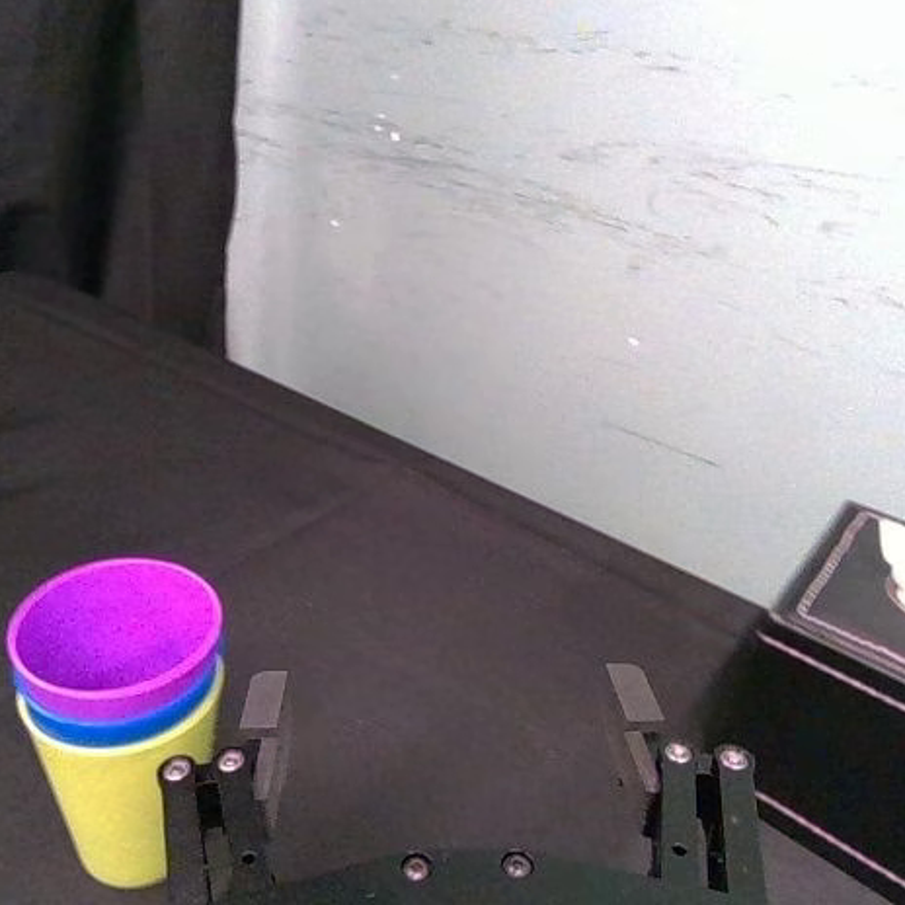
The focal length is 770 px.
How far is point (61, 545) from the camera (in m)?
0.44
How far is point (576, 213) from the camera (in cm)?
72.2
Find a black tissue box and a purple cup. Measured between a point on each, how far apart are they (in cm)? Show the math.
Black tissue box: at (878, 720), depth ~ 27.4 cm
Purple cup: at (114, 636), depth ~ 27.3 cm
Difference across the image ~ 27.6 cm
Depth difference = 27.4 - 27.3 = 0.1 cm
Distance = sqrt(difference across the image**2 + depth difference**2) = sqrt(27.6**2 + 0.1**2) = 27.6 cm
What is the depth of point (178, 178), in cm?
88.4
